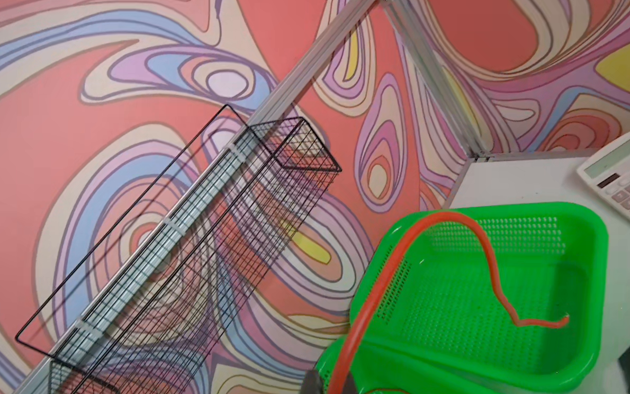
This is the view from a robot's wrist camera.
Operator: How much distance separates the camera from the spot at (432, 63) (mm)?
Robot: 776 mm.
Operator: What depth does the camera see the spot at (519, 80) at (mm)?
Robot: 696 mm.
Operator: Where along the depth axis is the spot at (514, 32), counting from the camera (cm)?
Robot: 63.2 cm.
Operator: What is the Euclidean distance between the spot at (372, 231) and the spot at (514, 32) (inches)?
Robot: 17.2 in.
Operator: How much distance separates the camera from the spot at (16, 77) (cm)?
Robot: 43.8 cm.
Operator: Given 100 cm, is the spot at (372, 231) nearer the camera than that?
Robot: Yes.
